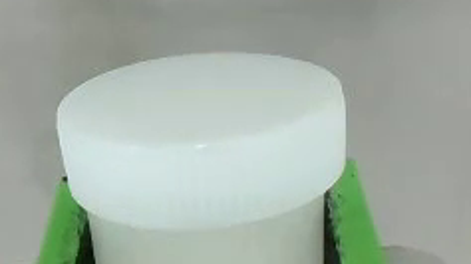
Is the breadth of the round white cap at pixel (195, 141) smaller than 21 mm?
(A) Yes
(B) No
(B) No
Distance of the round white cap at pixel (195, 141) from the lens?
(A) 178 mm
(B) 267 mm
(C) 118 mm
(C) 118 mm
